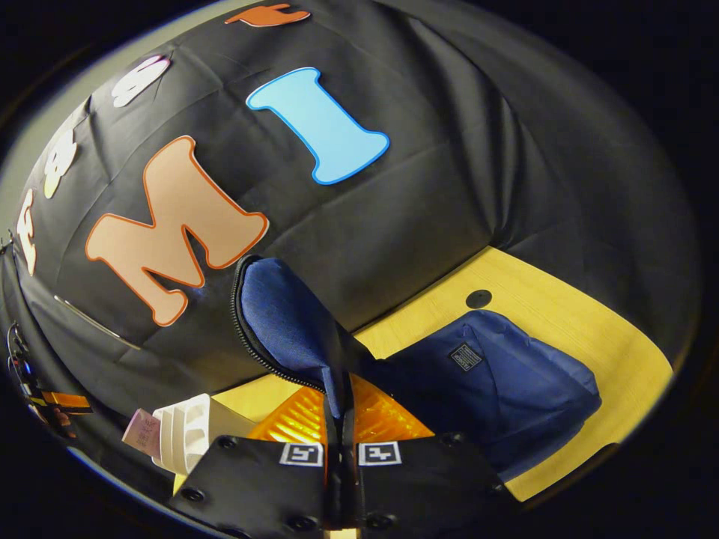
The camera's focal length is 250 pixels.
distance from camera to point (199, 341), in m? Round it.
0.42 m

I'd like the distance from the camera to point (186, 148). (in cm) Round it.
28 cm

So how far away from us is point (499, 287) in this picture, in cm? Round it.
40 cm

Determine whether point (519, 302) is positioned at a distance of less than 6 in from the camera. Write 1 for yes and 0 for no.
0

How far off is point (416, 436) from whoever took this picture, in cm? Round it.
7 cm

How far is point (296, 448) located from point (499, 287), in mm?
444 mm

